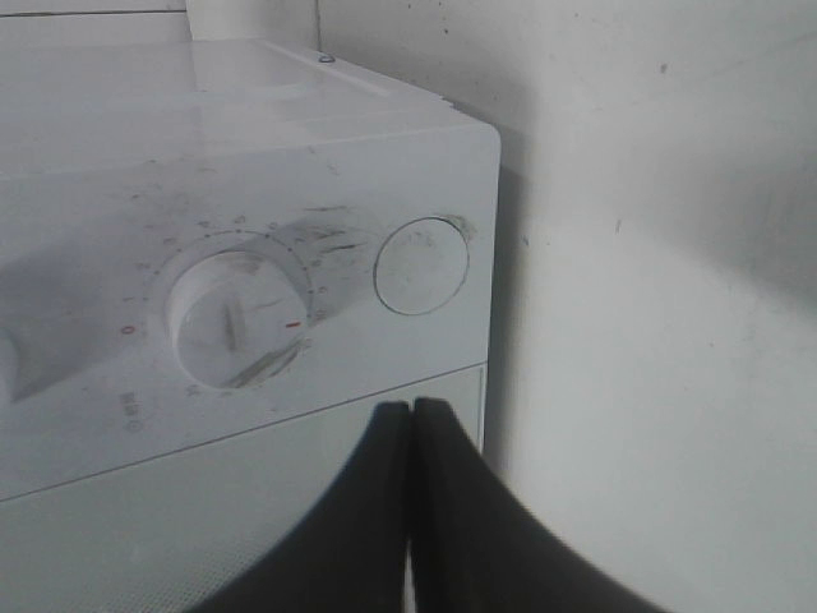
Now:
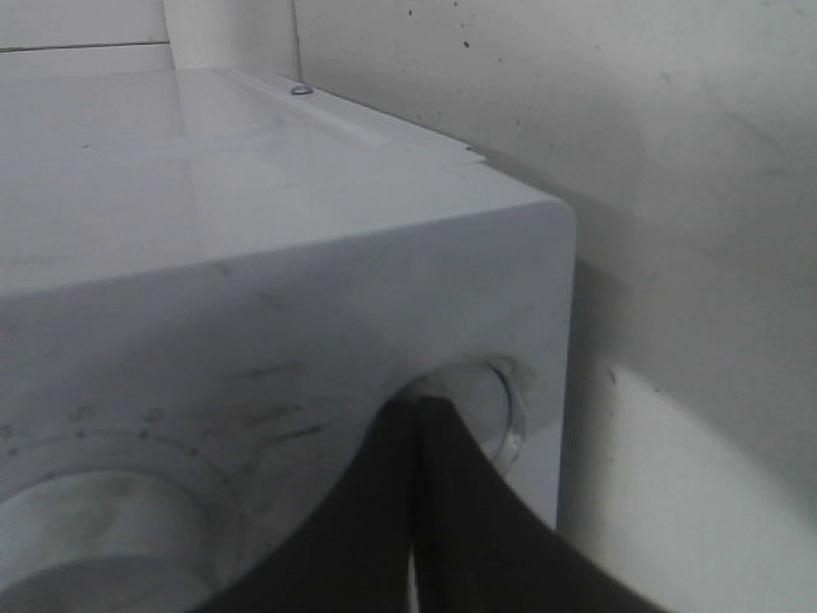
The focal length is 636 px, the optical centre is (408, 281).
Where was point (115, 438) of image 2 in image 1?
[254, 235]
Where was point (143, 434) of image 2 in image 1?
[267, 235]
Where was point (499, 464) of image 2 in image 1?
[452, 285]
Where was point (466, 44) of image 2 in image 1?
[446, 31]
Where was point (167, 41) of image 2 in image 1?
[184, 10]
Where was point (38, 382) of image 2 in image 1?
[222, 200]
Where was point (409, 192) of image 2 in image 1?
[405, 120]
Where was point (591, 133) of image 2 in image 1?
[516, 90]
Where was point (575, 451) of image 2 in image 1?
[506, 297]
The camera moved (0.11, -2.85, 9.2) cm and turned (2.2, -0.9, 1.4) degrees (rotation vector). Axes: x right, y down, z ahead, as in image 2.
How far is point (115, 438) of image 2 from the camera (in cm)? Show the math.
In image 1: (254, 235)
Lens distortion: small
Without the rotation = (254, 235) rotated by (-2.2, 0.9, -1.4) degrees = (264, 263)
Parallax in y = 263 - 438 = -175 px
Pixels from centre = 263 - 281 = -18 px
Depth = (focal length * move down - pixels from centre * move ahead) / parallax = (636 * (-2.85) - (-18) * 9.2) / (-175) = (-1812.6 - (-165.6)) / (-175) = -1647 / (-175) = 9.4 cm
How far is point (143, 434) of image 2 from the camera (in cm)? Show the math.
In image 1: (267, 235)
Lens distortion: small
Without the rotation = (267, 235) rotated by (-2.2, 0.9, -1.4) degrees = (277, 263)
Parallax in y = 263 - 434 = -171 px
Pixels from centre = 263 - 281 = -18 px
Depth = (focal length * move down - pixels from centre * move ahead) / parallax = (636 * (-2.85) - (-18) * 9.2) / (-171) = (-1812.6 - (-165.6)) / (-171) = -1647 / (-171) = 9.6 cm
